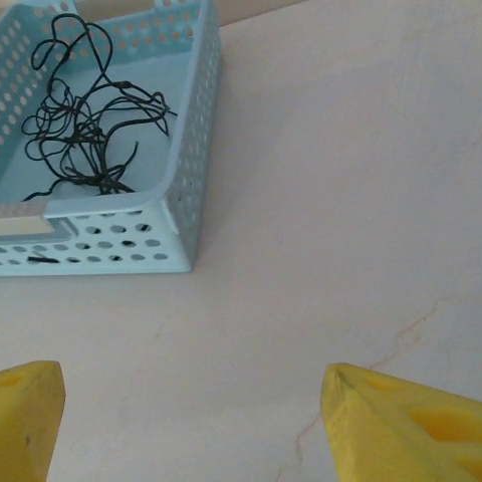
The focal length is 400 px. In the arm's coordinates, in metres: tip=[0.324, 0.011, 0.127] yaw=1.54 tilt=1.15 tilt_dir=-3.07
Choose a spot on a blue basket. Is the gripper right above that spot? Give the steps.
Blue basket: at (69, 256)
Going straight down, the gripper lands at: (248, 463)
Gap right in the picture ~ -0.096 m
Gap up in the picture ~ 0.111 m
Picture right, in the arm's axes = (cos(yaw), sin(yaw)) = (cos(1.54), sin(1.54)) = (0.031, 1.000)
Picture up, in the arm's axes = (-sin(yaw), cos(yaw)) = (-1.000, 0.031)
Move = gap right * picture right + gap up * picture up = -0.096 * (0.031, 1.000) + 0.111 * (-1.000, 0.031) = (-0.114, -0.093) m
Goal = tip + move = (0.324, 0.011) + (-0.114, -0.093) = (0.210, -0.082) m
Length of the move = sqrt((-0.114)**2 + (-0.093)**2) = 0.147 m
Lined up (within 0.02 m)? 0.147 >= 0.02, so no
